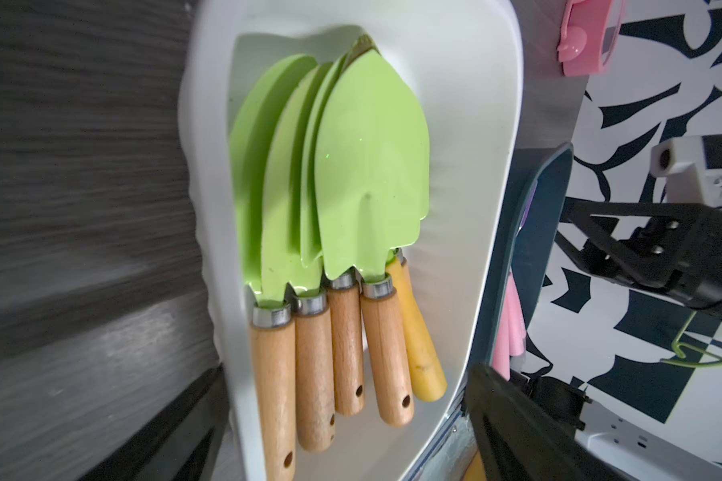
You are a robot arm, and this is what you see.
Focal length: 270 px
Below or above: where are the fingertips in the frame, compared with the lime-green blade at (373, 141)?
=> In the frame, the fingertips are below the lime-green blade at (373, 141).
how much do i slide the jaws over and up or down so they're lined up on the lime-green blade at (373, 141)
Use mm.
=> 13 mm right and 67 mm up in the gripper's own frame.
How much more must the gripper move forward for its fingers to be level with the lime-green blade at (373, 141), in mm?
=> That'd be 63 mm.
